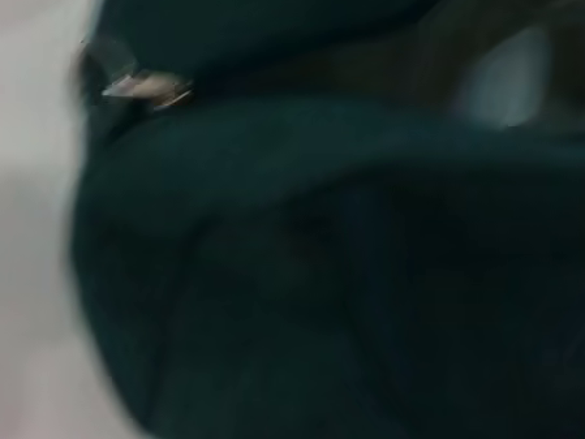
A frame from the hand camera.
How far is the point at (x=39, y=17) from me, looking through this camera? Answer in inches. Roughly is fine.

18

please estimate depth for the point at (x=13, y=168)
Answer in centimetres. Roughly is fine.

41

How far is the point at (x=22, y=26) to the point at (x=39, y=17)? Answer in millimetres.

11

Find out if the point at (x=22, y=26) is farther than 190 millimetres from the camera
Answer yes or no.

yes

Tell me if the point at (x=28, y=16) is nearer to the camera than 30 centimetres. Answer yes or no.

no

